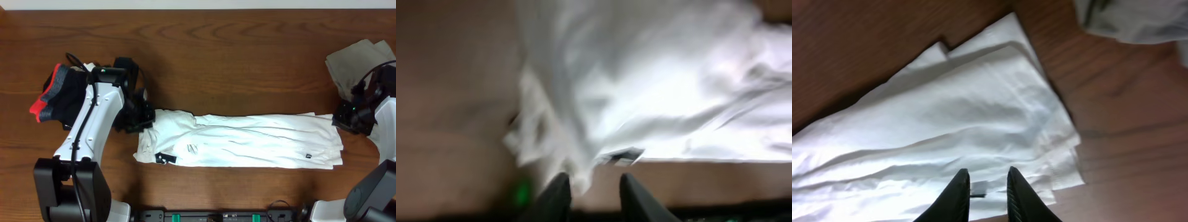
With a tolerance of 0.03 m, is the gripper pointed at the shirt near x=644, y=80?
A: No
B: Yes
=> A
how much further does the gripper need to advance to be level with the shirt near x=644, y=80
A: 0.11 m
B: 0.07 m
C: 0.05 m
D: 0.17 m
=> A
